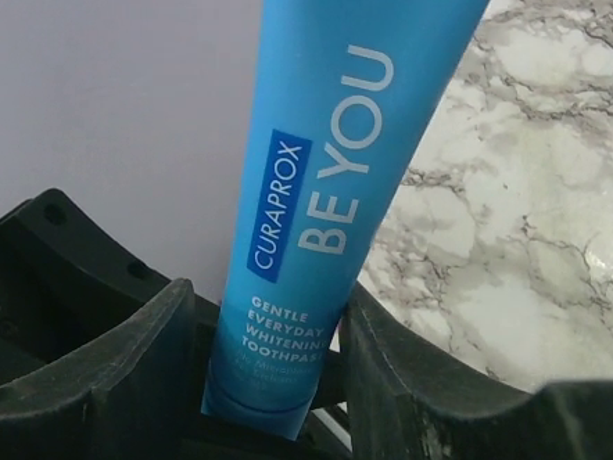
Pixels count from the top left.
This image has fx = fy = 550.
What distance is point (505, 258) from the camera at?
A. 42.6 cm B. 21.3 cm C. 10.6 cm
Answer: A
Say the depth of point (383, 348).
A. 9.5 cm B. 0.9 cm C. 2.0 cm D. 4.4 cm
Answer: A
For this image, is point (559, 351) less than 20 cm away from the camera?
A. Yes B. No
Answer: B
